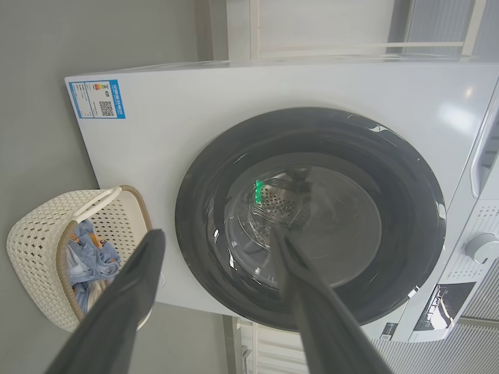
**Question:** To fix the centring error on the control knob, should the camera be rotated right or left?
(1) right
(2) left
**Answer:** 1

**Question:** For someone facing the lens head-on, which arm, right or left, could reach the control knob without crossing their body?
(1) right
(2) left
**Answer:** 2

